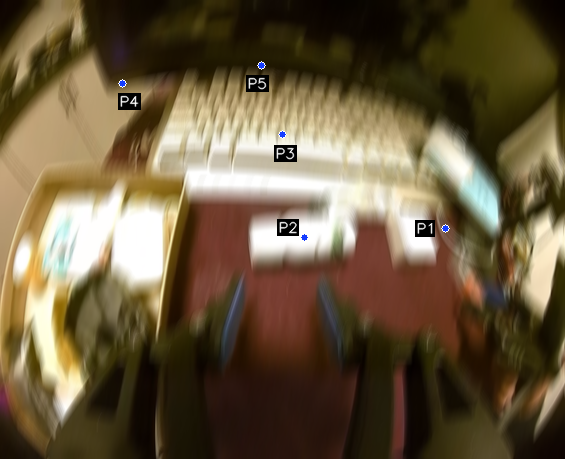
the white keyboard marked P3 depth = 7.6 inches.
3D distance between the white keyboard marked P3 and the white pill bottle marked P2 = 4.2 inches.
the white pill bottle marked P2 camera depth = 6.0 inches.
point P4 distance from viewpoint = 6.9 inches.
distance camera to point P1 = 8.7 inches.
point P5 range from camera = 7.7 inches.
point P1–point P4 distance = 18.0 inches.
